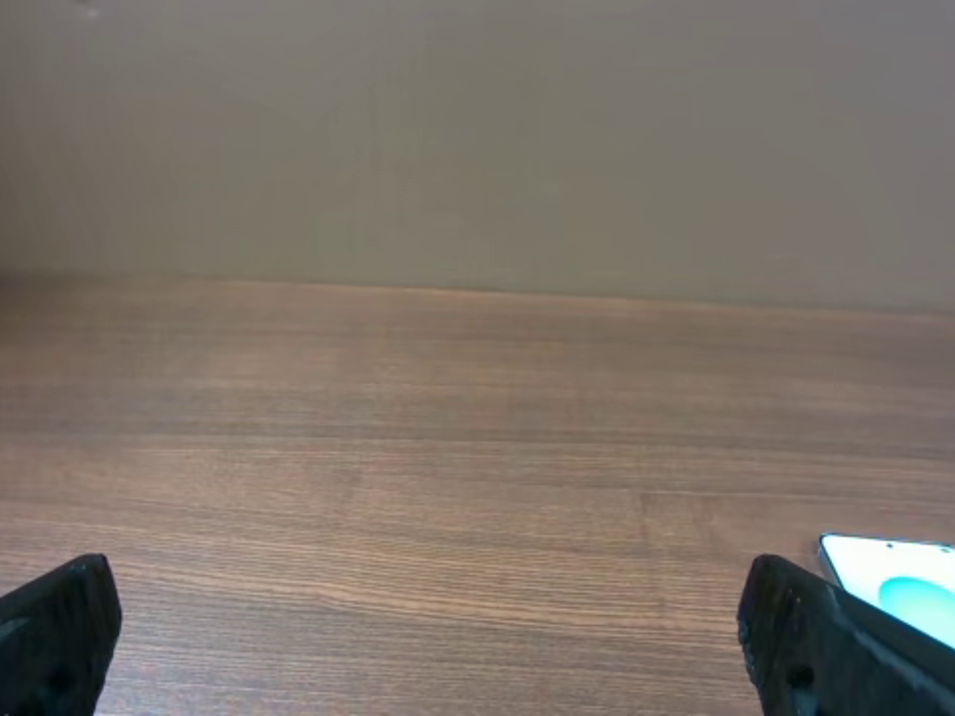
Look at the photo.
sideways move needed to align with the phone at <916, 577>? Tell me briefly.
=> 9.2 inches to the right to line up with the phone at <916, 577>.
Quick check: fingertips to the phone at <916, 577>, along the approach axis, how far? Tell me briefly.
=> About 6.4 inches, forward only.
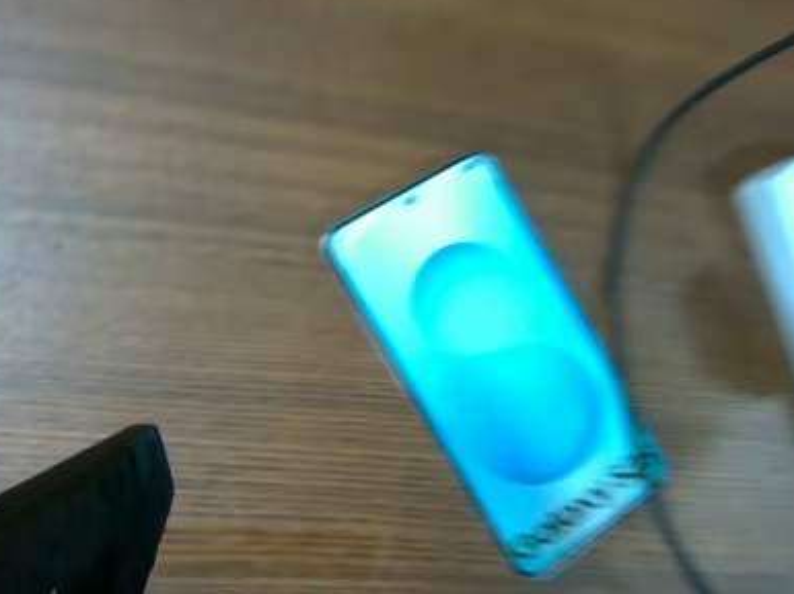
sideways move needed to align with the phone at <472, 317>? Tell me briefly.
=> 0.4 inches to the left to line up with the phone at <472, 317>.
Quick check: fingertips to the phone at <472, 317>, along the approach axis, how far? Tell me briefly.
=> About 5.4 inches, forward only.
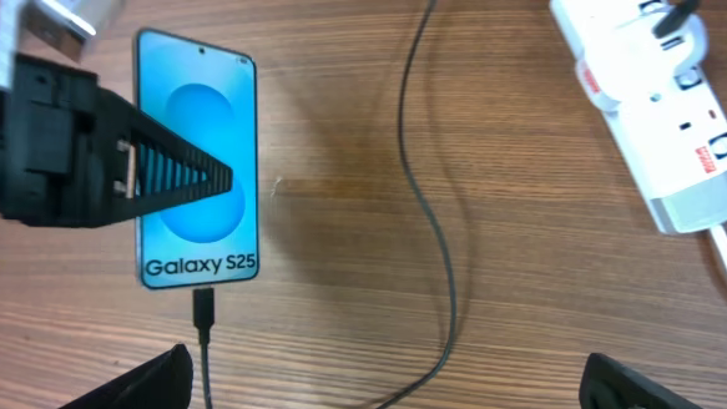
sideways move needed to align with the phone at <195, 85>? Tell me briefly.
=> 4.4 inches to the left to line up with the phone at <195, 85>.
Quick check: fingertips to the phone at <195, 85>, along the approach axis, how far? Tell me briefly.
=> About 6.8 inches, forward only.
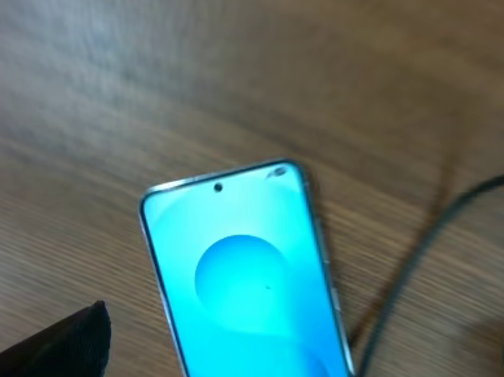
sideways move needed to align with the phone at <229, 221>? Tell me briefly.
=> 1.3 inches to the left to line up with the phone at <229, 221>.
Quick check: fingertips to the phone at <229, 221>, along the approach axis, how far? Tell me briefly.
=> About 3.1 inches, forward only.
